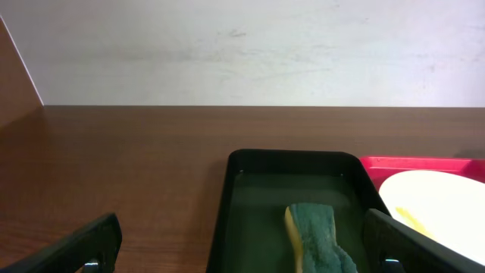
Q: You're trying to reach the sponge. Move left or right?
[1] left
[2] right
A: 2
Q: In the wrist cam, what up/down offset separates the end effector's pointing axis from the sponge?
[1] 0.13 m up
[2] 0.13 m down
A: 2
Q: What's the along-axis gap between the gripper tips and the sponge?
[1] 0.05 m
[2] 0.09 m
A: 2
